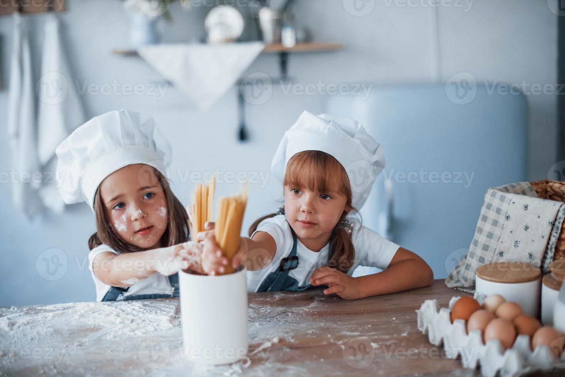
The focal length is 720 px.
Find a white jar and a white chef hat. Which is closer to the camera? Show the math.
White jar: pixel (213, 317), depth ≈ 106.3 cm
White chef hat: pixel (107, 152), depth ≈ 149.4 cm
Comparison: 106.3 < 149.4
Closer: white jar
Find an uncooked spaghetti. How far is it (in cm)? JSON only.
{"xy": [230, 224], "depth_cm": 105.1}
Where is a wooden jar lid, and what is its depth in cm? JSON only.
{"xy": [508, 272], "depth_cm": 118.9}
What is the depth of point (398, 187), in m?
2.138
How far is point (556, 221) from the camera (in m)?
1.229
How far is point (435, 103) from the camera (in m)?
2.101
